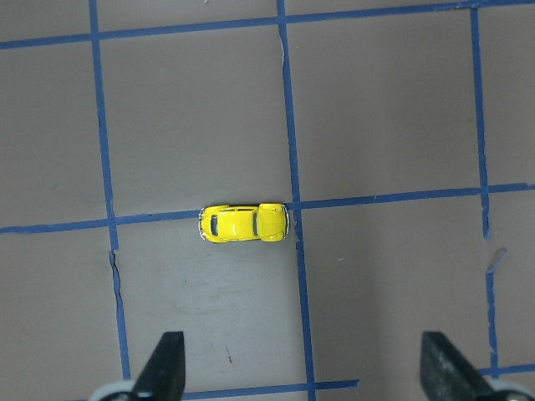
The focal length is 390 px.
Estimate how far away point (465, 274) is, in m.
0.501
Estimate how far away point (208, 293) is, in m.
0.506
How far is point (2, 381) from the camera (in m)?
0.512
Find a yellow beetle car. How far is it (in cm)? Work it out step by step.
Location: (226, 223)
Edge pixels: (199, 223), (288, 222)
Size in pixels = √((288 − 199)² + (223 − 222)²) = 89 px
Physical size ≈ 11.1 cm
Distance = focal length × physical size ÷ size in pixels = 390 × 11.1 ÷ 89 = 48.6 cm
